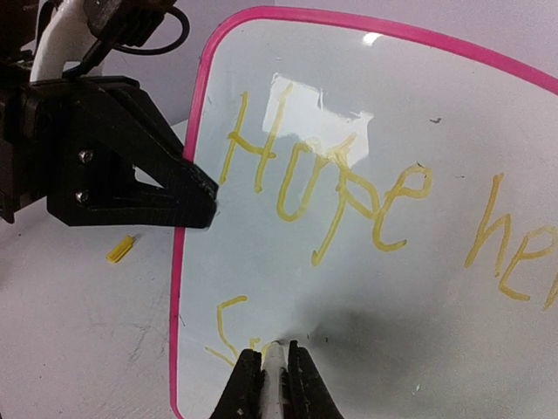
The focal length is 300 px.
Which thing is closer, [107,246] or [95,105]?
[95,105]

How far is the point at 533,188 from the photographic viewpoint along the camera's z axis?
0.275 ft

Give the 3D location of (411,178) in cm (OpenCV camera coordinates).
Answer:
(5.2, -1.2, 10.3)

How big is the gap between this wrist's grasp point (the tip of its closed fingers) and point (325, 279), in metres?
0.044

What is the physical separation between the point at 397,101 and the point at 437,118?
16 millimetres

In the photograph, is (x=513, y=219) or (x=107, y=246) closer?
(x=513, y=219)

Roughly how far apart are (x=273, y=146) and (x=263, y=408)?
0.310 ft

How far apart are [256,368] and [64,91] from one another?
0.132 meters

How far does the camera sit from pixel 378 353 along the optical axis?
0.407 feet

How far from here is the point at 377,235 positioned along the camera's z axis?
113mm

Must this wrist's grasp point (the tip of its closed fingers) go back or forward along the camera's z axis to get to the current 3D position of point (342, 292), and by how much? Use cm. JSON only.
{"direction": "forward", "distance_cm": 3.0}

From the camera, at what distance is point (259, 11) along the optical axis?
0.107m

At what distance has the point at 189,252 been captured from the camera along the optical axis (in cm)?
15.1

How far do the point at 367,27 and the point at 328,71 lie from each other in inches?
0.92

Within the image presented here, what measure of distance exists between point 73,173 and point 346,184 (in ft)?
0.401

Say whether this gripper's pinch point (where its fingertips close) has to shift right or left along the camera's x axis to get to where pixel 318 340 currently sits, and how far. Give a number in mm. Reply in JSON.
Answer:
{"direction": "right", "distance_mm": 20}

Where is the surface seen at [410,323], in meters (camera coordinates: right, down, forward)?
(0.060, 0.049, 0.115)

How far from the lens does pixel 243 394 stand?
6.6 centimetres

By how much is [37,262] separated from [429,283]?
1.503 ft

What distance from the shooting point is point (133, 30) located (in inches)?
4.43

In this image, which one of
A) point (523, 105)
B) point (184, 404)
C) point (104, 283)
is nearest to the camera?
point (523, 105)

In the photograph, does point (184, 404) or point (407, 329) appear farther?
point (184, 404)

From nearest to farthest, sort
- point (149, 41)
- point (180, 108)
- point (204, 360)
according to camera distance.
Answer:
1. point (204, 360)
2. point (149, 41)
3. point (180, 108)

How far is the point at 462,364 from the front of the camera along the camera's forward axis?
108mm

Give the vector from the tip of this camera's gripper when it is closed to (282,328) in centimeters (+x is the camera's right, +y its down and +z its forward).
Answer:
(0.3, 0.7, 4.6)

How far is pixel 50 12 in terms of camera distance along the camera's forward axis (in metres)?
0.107

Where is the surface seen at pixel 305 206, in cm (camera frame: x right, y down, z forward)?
(1.4, -0.1, 12.2)
